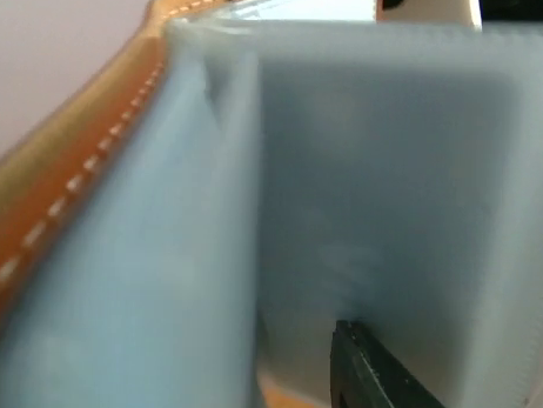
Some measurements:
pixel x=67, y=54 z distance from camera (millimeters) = 722
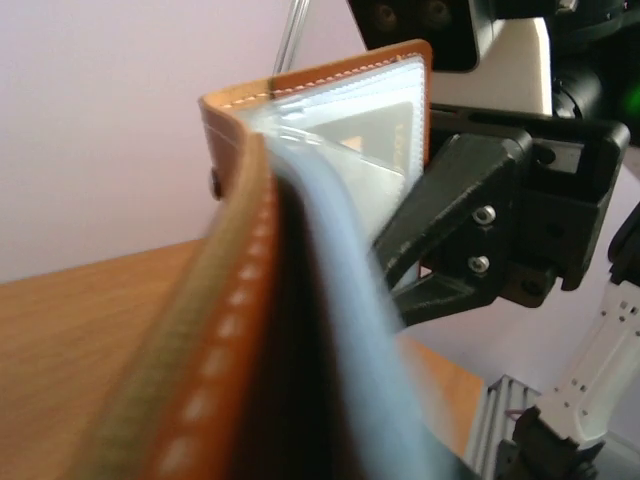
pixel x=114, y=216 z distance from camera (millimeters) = 737
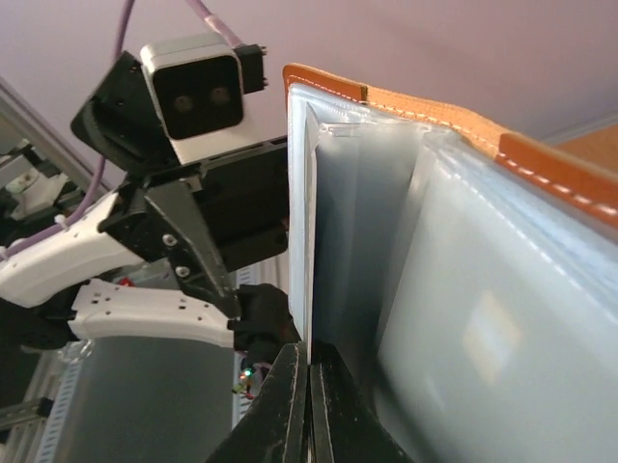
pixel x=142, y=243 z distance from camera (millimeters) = 330
